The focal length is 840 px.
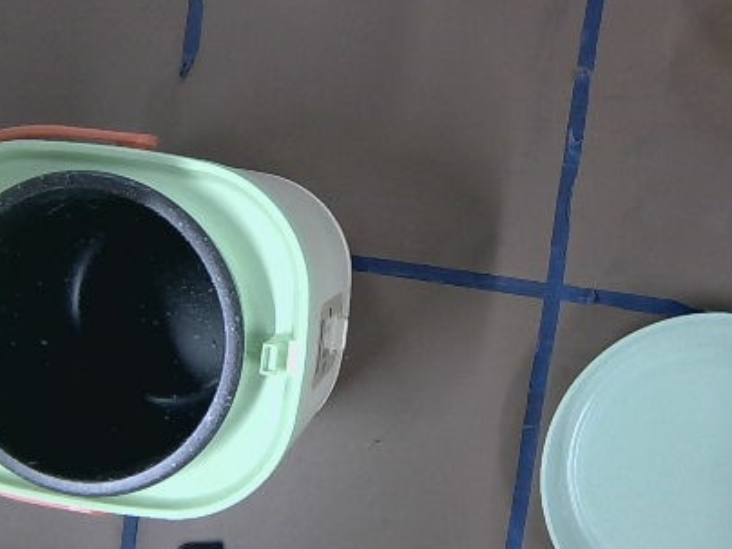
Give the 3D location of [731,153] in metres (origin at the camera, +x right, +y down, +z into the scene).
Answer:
(0.216, -0.072, 0.481)

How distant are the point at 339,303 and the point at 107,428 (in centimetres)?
13.6

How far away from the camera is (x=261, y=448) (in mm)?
384

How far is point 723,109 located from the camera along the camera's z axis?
1.573ft

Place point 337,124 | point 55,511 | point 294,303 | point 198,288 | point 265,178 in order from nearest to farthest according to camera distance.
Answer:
point 294,303 → point 265,178 → point 198,288 → point 337,124 → point 55,511

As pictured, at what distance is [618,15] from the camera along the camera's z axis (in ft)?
1.59

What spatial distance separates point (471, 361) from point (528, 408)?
4.5 centimetres

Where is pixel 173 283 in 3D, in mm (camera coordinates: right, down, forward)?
(-111, 5, 492)

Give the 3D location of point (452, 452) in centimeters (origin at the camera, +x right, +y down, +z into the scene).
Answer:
(5.4, 11.1, 52.7)

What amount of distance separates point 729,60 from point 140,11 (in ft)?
1.19

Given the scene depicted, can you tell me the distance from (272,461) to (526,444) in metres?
0.20

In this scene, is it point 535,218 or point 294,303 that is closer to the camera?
point 294,303

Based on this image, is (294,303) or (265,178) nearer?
(294,303)

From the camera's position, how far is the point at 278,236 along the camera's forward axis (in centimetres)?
36.9

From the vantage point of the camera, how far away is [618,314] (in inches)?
19.74

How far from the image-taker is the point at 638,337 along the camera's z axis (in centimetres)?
48.3

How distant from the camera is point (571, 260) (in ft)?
1.65

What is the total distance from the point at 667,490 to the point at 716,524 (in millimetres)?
36

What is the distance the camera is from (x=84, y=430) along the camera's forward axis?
43.9 centimetres

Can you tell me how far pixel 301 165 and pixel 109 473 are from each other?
223 millimetres

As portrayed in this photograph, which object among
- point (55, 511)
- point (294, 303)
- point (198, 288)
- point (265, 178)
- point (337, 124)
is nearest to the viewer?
point (294, 303)

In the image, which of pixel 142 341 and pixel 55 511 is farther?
pixel 55 511

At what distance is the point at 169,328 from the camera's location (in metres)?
0.50
